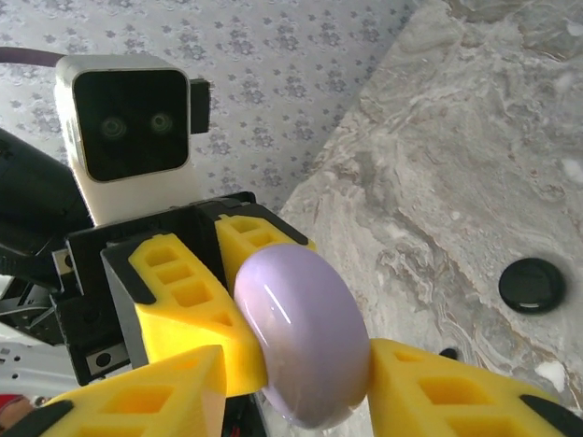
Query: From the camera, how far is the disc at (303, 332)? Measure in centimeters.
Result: That's 8.0 centimeters.
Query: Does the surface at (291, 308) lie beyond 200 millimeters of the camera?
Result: no
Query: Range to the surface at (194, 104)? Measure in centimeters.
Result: 16.6 centimeters.
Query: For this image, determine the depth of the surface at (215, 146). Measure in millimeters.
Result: About 693 millimeters from the camera.
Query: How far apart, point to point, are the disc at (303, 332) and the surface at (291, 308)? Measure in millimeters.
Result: 6 millimeters
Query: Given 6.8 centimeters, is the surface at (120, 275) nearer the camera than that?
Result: no
